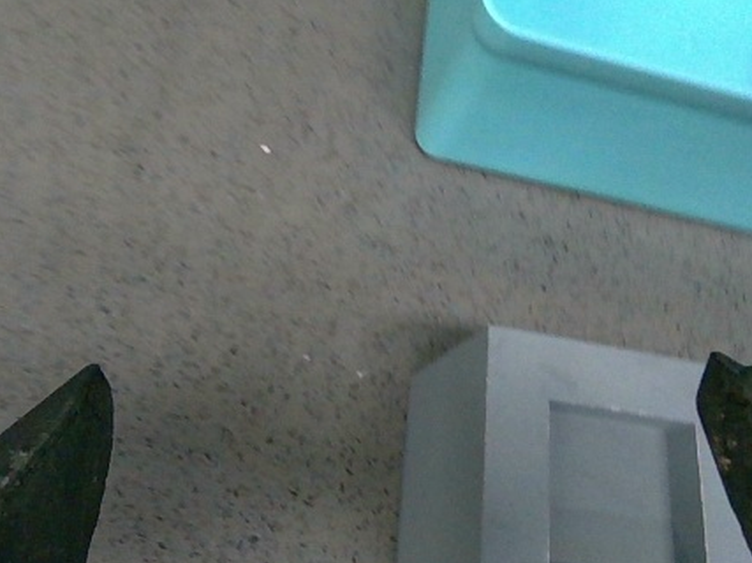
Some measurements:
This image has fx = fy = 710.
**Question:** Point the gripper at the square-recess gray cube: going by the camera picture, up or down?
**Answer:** The gripper should go down.

